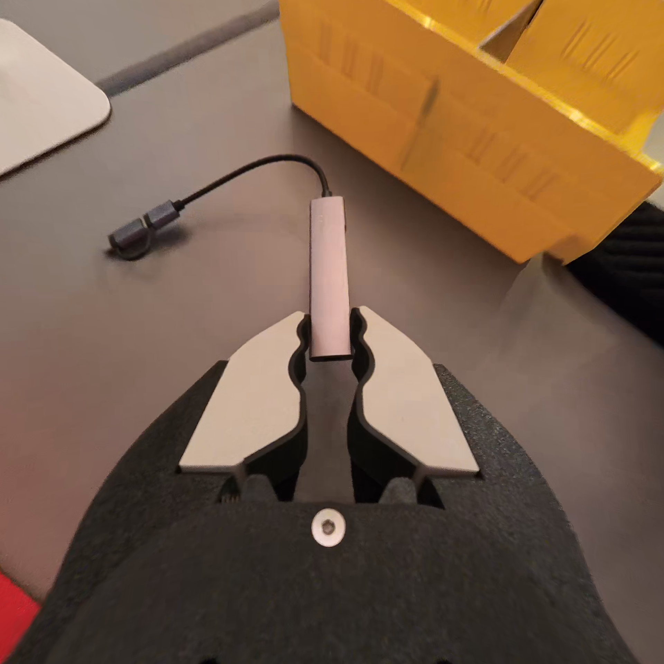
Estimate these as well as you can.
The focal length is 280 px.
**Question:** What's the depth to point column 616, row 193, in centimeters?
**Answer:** 16 centimeters

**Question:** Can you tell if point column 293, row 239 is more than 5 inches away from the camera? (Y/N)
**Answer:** Y

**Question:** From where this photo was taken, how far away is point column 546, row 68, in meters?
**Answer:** 0.28 meters

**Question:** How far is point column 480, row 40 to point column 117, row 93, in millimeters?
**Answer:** 358 millimeters

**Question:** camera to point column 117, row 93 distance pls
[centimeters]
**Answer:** 25 centimeters

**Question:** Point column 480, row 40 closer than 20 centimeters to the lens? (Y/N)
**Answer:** N

